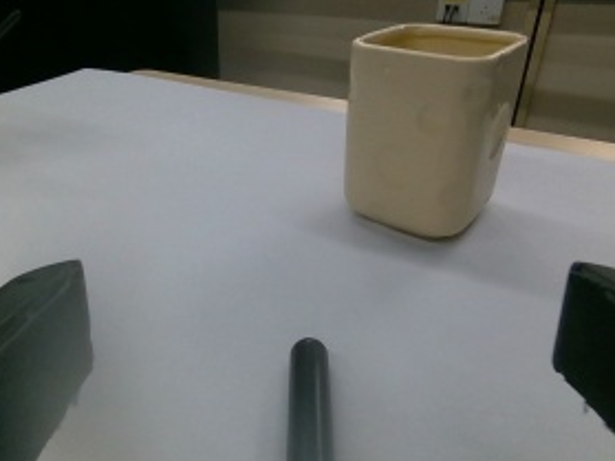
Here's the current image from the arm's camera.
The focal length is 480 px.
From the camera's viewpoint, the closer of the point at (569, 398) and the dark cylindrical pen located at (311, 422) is the dark cylindrical pen located at (311, 422).
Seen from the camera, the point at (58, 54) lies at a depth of 975mm.
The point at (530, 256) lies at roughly 284mm from the camera.
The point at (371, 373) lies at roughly 210mm from the camera.
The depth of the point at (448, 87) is 245mm.
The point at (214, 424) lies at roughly 186mm from the camera.
